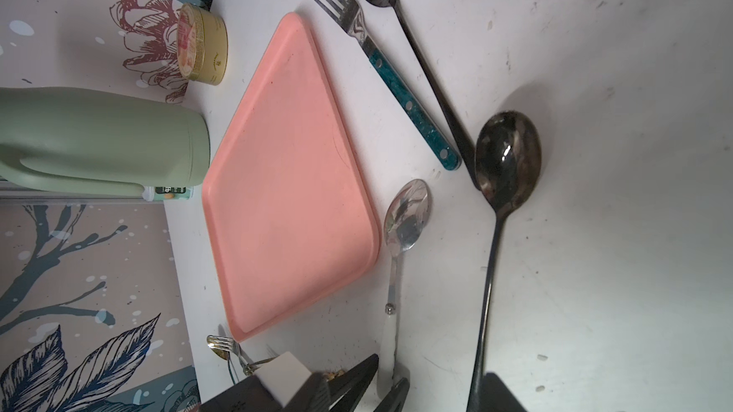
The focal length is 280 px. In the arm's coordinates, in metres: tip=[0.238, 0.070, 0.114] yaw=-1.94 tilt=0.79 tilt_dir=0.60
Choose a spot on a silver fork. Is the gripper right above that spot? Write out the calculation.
Silver fork: at (344, 9)
Spot straight below the gripper: (514, 305)
Offset right in the picture ≈ -0.152 m
Offset up in the picture ≈ 0.225 m
Picture right, in the arm's axes = (cos(yaw), sin(yaw)) = (cos(-1.94), sin(-1.94)) = (-0.361, -0.933)
Picture up, in the arm's axes = (-sin(yaw), cos(yaw)) = (0.933, -0.361)
Move = offset right × picture right + offset up × picture up = -0.152 × (-0.361, -0.933) + 0.225 × (0.933, -0.361) = (0.265, 0.061) m
New position = tip + move = (0.238, 0.070) + (0.265, 0.061) = (0.503, 0.131) m
Length of the move = √(0.265² + 0.061²) = 0.272 m
Lined up (within 0.02 m)? 0.272 ≥ 0.02, so no
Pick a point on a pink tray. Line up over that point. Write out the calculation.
Pink tray: at (291, 220)
Spot straight below the gripper: (514, 305)
Offset right in the picture ≈ -0.262 m
Offset up in the picture ≈ 0.045 m
Picture right, in the arm's axes = (cos(yaw), sin(yaw)) = (cos(-1.94), sin(-1.94)) = (-0.361, -0.933)
Picture up, in the arm's axes = (-sin(yaw), cos(yaw)) = (0.933, -0.361)
Move = offset right × picture right + offset up × picture up = -0.262 × (-0.361, -0.933) + 0.045 × (0.933, -0.361) = (0.137, 0.228) m
New position = tip + move = (0.238, 0.070) + (0.137, 0.228) = (0.375, 0.298) m
Length of the move = √(0.137² + 0.228²) = 0.266 m
Lined up already (within 0.02 m)? 0.266 ≥ 0.02, so no
